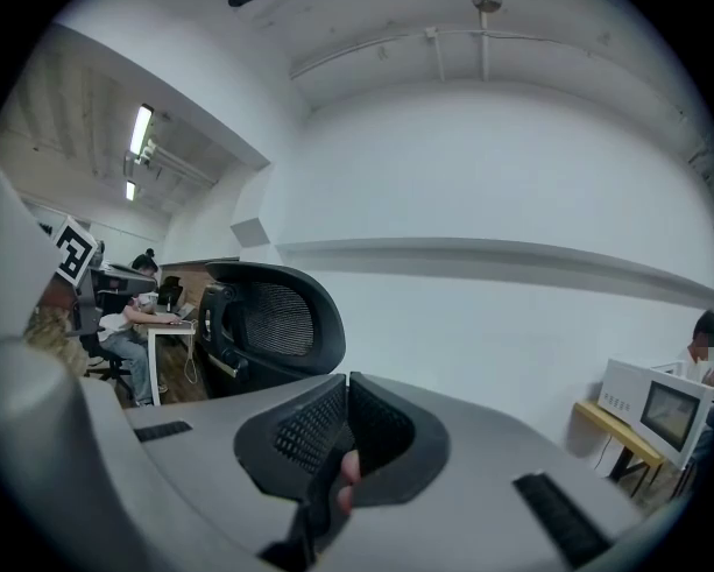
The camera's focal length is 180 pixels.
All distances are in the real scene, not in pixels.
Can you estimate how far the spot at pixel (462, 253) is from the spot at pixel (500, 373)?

644 mm

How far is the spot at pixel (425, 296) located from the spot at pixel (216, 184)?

3524 mm

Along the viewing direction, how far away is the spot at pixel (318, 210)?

1075 mm

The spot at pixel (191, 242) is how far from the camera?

2237 mm

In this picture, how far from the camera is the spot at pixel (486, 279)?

781 mm

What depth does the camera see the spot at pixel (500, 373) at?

684 mm

